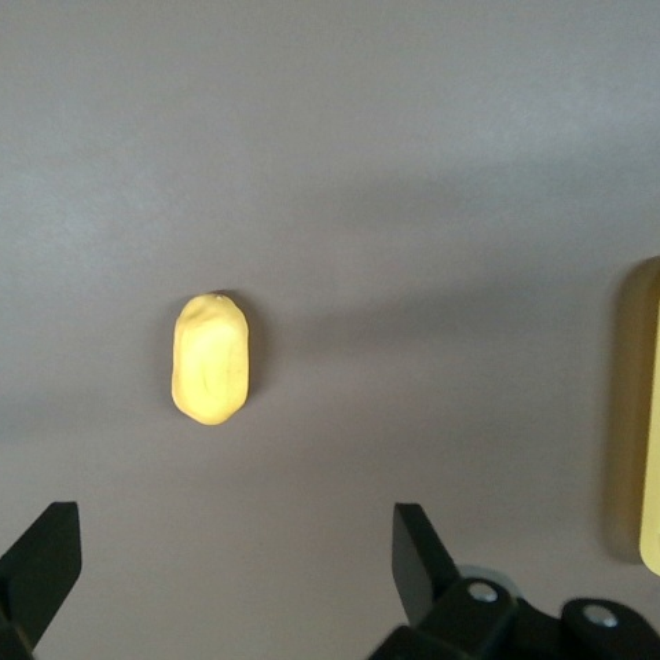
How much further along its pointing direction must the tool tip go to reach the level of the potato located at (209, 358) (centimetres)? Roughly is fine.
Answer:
Approximately 19 cm.
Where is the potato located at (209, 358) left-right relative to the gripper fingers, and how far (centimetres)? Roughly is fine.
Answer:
3 cm to the left.
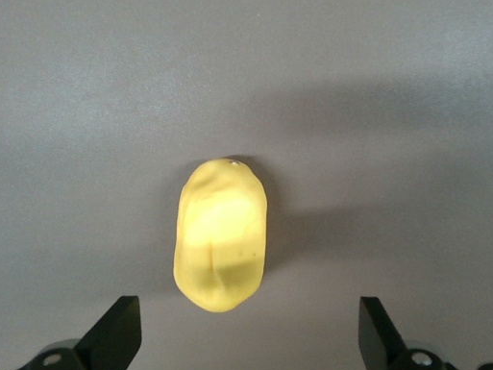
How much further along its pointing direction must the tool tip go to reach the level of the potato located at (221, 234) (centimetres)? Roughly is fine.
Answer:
Approximately 3 cm.
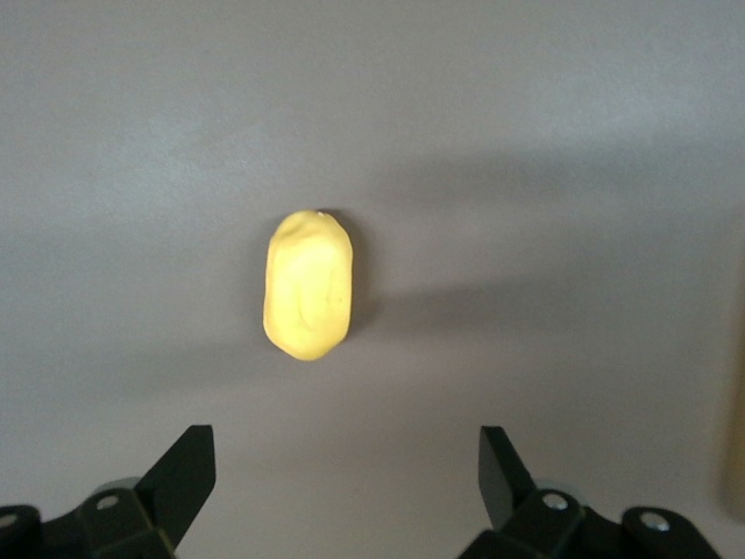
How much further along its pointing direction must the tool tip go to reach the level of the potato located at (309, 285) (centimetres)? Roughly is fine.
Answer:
Approximately 9 cm.
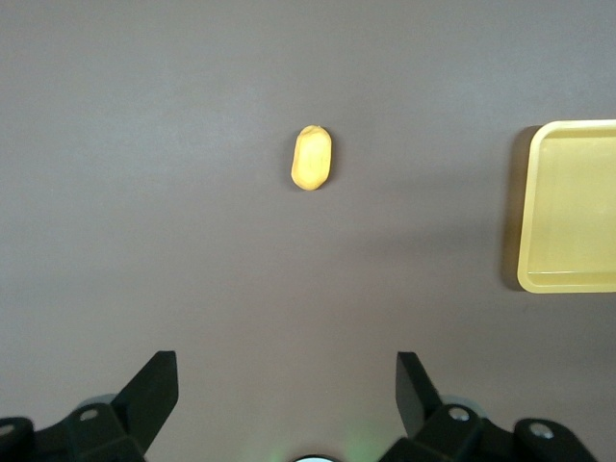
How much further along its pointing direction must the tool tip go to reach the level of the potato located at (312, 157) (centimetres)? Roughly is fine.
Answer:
Approximately 37 cm.
